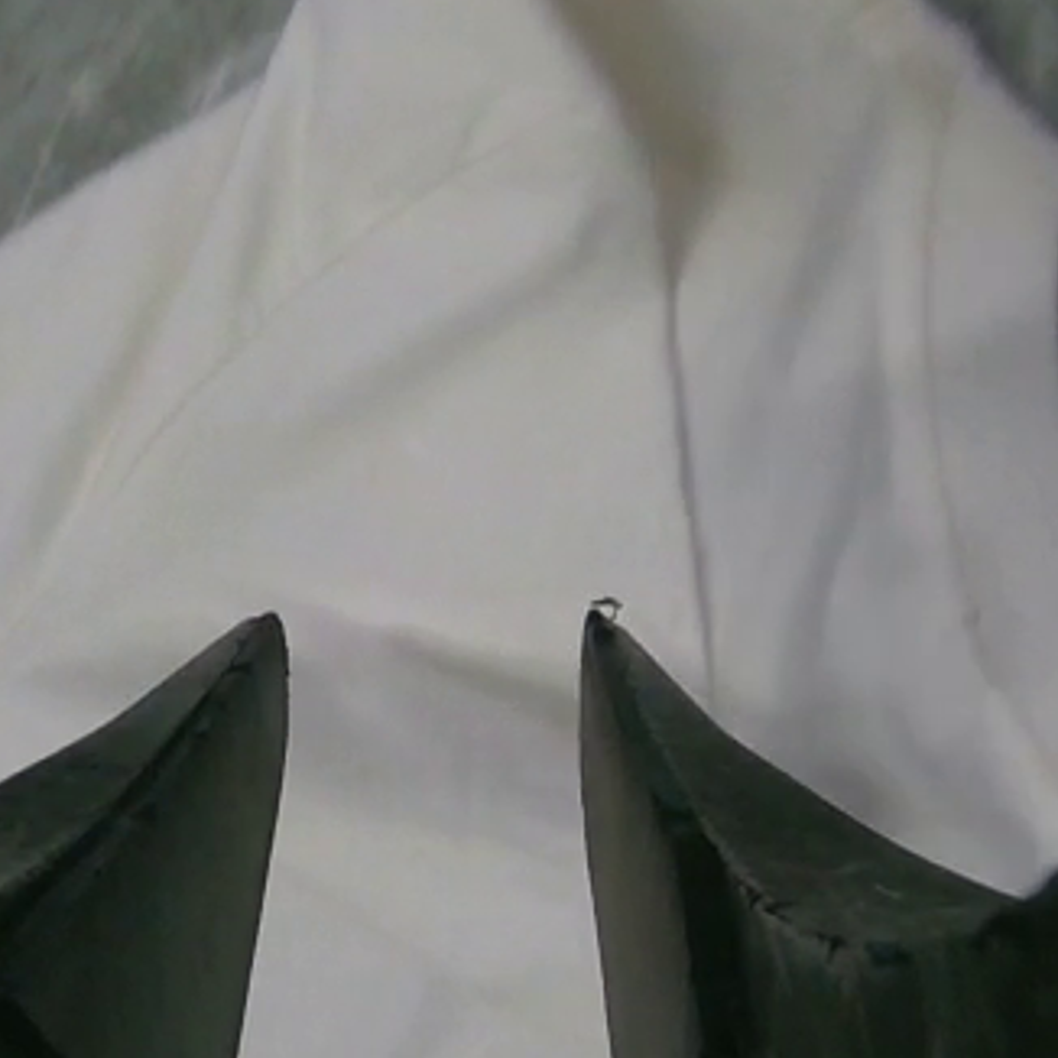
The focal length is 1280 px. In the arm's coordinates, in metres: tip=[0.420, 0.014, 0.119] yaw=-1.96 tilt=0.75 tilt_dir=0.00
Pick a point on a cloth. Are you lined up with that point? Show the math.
Cloth: pixel (611, 258)
Where the gripper would land if lowered straight down: (630, 496)
Gap right in the picture ~ -0.002 m
Gap up in the picture ~ 0.045 m
Picture right, in the arm's axes = (cos(yaw), sin(yaw)) = (cos(-1.96), sin(-1.96)) = (-0.379, -0.925)
Picture up, in the arm's axes = (-sin(yaw), cos(yaw)) = (0.925, -0.379)
Move = gap right * picture right + gap up * picture up = -0.002 * (-0.379, -0.925) + 0.045 * (0.925, -0.379) = (0.042, -0.015) m
Goal = tip + move = (0.420, 0.014) + (0.042, -0.015) = (0.462, -0.001) m
Length of the move = sqrt(0.042**2 + (-0.015)**2) = 0.045 m
Lined up (within 0.02 m)? 0.045 >= 0.02, so no
